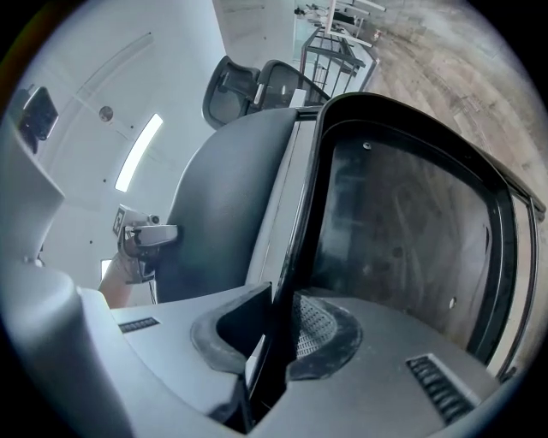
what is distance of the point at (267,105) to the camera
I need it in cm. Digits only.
39.4

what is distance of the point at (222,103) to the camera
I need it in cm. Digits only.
33.3

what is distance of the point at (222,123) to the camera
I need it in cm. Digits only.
38.8

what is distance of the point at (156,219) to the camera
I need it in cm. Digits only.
22.5

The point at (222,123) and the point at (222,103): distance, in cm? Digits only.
7.3

